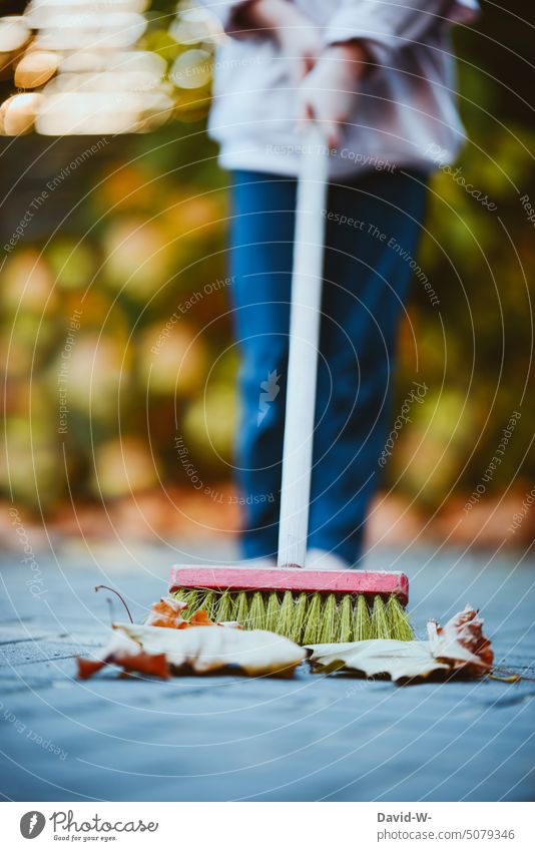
(1) Give the depth of the green broom bristle seen at <304, 614> relative to the camera. In m, please.
Solution: 1.44 meters
(2) Distance of the broom seen at <290, 580> from the lens? In m, please.
Solution: 1.44 meters
(3) Determine whether pixel <352, 168> or the pile of leaves seen at <282, 654> is closer to the camera.
Solution: the pile of leaves seen at <282, 654>
(4) What distance separates the blue jeans seen at <344, 346> from the camera? In m, please.
Solution: 1.64 meters
(5) How much distance separates the camera from the pink broom head block seen at <292, 581>? In m, please.
Solution: 1.44 meters
